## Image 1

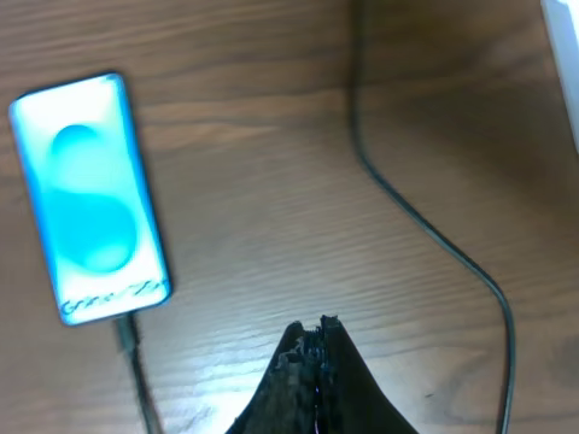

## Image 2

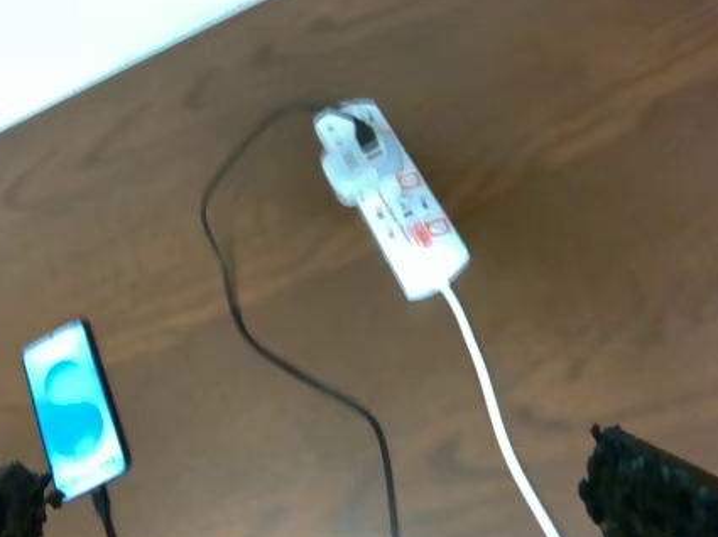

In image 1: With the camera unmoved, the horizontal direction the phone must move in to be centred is right.
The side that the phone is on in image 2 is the left.
